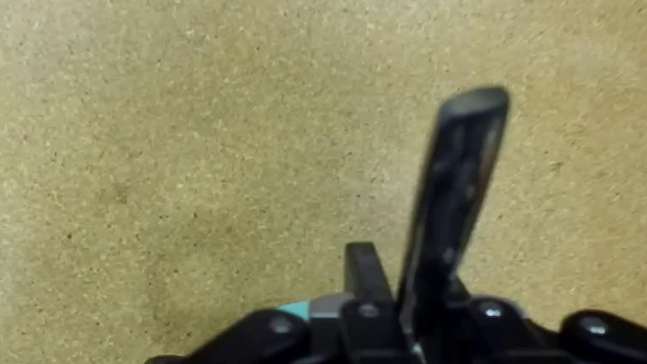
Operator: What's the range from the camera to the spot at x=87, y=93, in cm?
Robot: 28.0 centimetres
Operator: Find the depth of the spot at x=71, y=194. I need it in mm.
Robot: 277 millimetres
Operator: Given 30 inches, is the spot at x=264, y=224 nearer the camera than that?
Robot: Yes
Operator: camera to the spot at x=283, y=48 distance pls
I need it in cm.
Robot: 30.9 centimetres
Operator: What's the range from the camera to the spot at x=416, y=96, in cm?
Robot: 33.3 centimetres
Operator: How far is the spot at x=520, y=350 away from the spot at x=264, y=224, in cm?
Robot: 20.9 centimetres
